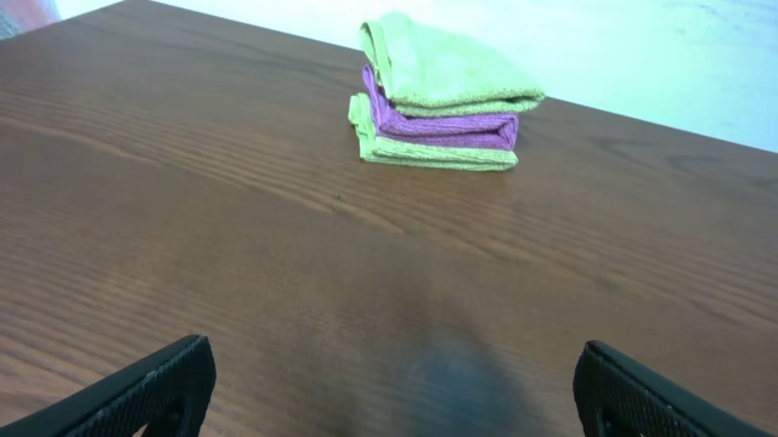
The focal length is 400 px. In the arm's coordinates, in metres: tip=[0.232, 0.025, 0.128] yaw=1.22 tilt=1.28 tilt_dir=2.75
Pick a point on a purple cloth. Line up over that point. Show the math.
Purple cloth: pixel (444, 125)
Where the gripper would land: below the image
Gap right in the image ≈ 0.061 m
Gap up in the image ≈ 0.281 m
Image right, in the arm's axes = (cos(yaw), sin(yaw)) = (cos(1.22), sin(1.22)) = (0.344, 0.939)
Image up, in the arm's axes = (-sin(yaw), cos(yaw)) = (-0.939, 0.344)
Move = gap right × image right + gap up × image up = 0.061 × (0.344, 0.939) + 0.281 × (-0.939, 0.344) = (-0.243, 0.154) m
Goal = tip + move = (0.232, 0.025) + (-0.243, 0.154) = (-0.011, 0.179) m
Distance to move = √((-0.243)² + 0.154²) = 0.288 m
Lined up already (within 0.02 m)? 0.288 ≥ 0.02, so no
